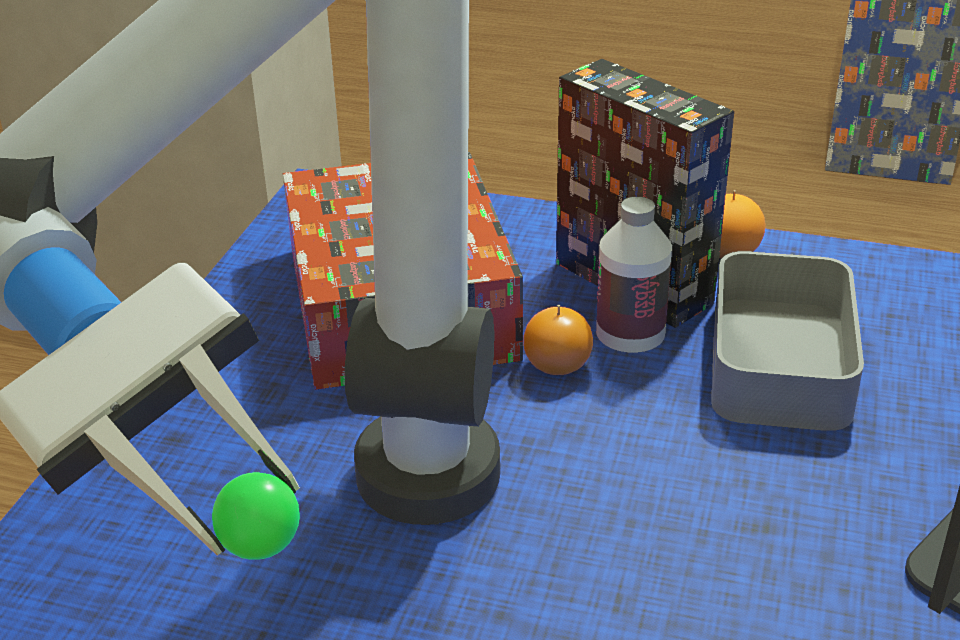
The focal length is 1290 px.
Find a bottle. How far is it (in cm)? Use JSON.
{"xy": [633, 280], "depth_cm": 117.1}
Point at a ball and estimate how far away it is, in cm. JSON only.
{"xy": [255, 516], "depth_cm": 61.9}
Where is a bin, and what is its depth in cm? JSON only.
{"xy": [786, 336], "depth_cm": 122.9}
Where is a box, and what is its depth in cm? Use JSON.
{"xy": [647, 159], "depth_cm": 118.1}
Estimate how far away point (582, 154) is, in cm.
124.5
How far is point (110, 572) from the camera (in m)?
0.999
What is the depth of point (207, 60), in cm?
79.0
